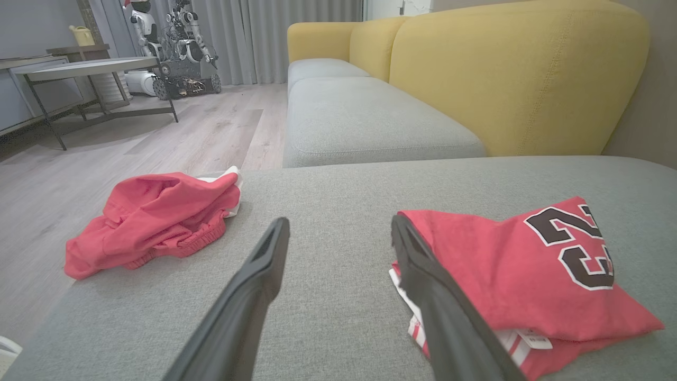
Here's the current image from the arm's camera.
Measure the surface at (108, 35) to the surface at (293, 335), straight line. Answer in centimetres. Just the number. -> 425.6
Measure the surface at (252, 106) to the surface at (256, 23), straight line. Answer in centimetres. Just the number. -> 152.3
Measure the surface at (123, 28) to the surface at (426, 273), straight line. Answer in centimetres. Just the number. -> 429.7
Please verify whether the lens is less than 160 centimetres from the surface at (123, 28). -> no
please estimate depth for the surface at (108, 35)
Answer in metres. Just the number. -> 2.843
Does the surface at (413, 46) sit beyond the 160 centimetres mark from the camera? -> no
